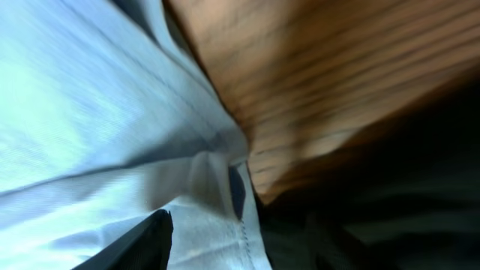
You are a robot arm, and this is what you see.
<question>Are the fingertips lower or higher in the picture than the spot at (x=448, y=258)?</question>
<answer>Higher.</answer>
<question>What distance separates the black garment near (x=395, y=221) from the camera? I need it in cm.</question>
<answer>About 9.5 cm.</answer>
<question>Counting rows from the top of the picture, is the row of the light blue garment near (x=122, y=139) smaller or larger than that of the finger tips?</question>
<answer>Smaller.</answer>
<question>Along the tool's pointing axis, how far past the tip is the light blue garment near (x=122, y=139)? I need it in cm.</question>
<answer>About 3.2 cm.</answer>
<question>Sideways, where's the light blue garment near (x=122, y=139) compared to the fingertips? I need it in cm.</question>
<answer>5.5 cm left.</answer>
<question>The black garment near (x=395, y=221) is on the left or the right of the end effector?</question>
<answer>Right.</answer>
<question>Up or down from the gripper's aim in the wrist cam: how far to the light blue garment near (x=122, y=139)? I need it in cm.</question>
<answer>2.1 cm up.</answer>
